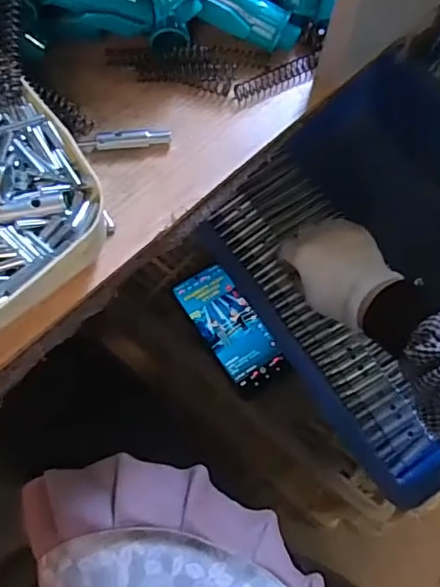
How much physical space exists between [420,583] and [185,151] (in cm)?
75.5

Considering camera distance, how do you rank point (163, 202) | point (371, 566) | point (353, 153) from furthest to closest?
point (371, 566) → point (353, 153) → point (163, 202)

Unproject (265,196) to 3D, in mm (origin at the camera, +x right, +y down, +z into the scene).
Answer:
(52, -112, 615)

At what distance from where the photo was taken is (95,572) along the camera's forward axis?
432mm

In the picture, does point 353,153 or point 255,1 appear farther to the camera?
point 353,153

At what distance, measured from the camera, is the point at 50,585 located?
1.473 ft

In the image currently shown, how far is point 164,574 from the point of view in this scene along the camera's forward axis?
0.418 m

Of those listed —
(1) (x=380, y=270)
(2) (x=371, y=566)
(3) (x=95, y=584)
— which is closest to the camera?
(3) (x=95, y=584)

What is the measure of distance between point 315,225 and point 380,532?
50.7 centimetres

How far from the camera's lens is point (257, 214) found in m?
0.613

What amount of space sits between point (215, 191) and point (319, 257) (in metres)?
0.181

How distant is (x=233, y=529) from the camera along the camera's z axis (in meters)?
0.431

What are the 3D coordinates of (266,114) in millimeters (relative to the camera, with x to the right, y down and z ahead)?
(34, -130, 386)

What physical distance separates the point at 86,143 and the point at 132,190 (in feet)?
0.150

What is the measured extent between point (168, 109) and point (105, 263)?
5.09 inches

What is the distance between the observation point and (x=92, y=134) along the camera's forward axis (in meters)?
0.360

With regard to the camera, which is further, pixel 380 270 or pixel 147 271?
pixel 147 271

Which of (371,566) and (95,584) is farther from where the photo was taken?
(371,566)

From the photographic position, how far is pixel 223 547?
1.386ft

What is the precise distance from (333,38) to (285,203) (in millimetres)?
268

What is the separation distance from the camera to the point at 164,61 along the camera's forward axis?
0.385 metres

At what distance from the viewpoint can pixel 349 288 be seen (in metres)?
0.487

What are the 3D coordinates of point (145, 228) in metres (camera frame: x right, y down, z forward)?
(-0.048, -0.042, 0.345)
